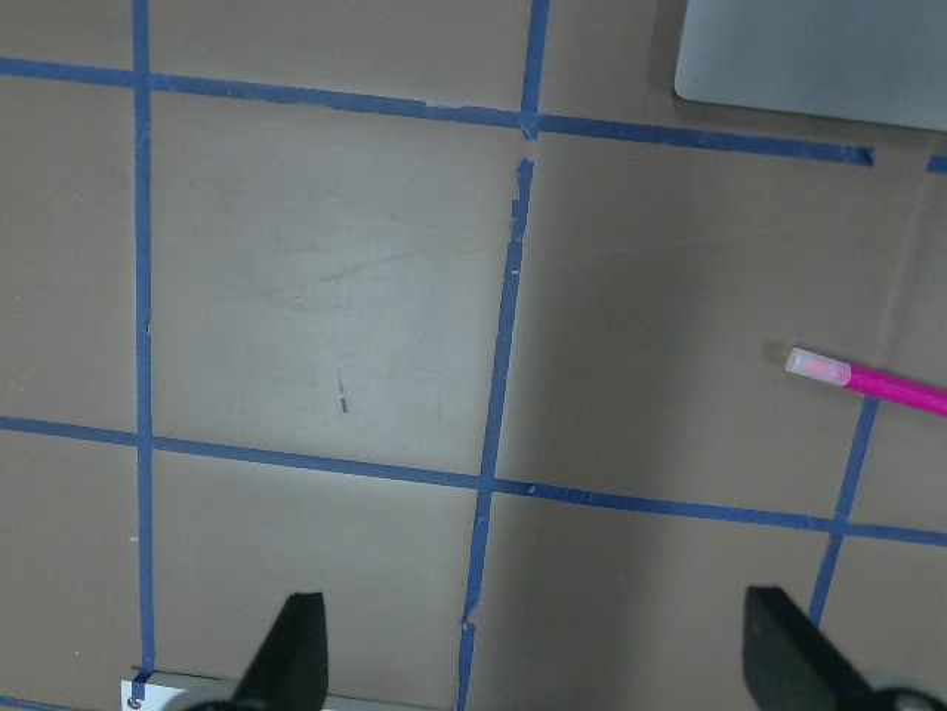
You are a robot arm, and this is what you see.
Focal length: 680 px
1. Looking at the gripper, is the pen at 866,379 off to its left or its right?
right
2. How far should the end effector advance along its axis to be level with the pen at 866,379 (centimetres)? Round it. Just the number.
27
